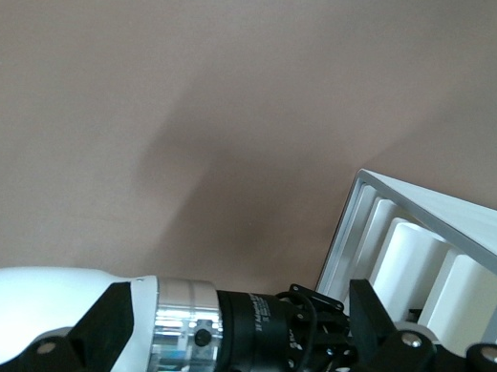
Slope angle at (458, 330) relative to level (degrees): 88
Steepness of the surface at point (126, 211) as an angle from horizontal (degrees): 0
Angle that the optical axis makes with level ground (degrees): 74
